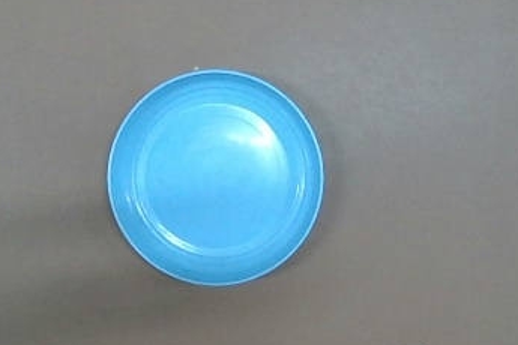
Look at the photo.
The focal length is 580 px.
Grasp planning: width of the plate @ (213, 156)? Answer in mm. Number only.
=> 198
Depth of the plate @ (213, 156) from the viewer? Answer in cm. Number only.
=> 54.6
